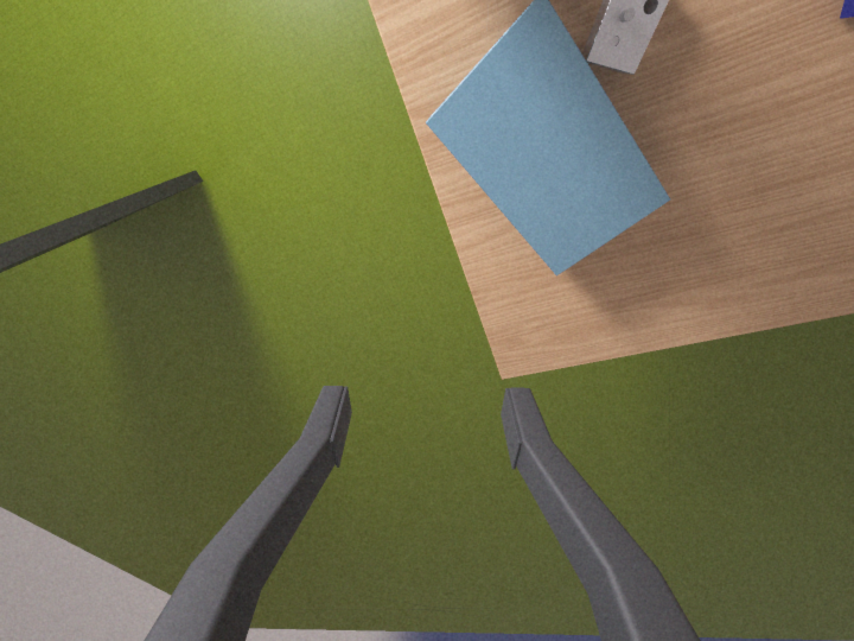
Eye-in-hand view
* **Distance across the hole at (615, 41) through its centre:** 8 millimeters
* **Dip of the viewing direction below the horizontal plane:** 54°
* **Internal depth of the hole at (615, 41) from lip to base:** 3 millimeters
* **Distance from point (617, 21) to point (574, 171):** 121 millimeters
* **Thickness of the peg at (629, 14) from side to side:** 9 millimeters
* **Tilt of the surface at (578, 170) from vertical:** 90°
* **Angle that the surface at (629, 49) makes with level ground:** 0°
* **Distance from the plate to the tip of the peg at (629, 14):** 12 millimeters
